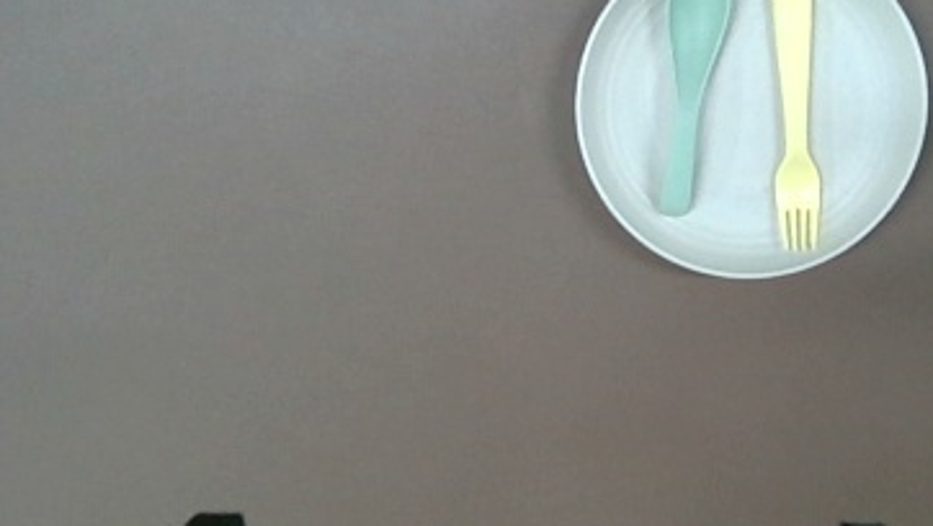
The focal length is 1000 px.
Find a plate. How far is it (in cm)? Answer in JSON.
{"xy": [869, 94], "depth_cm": 58.2}
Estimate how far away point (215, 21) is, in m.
0.60
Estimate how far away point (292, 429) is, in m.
0.64
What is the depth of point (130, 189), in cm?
61.7
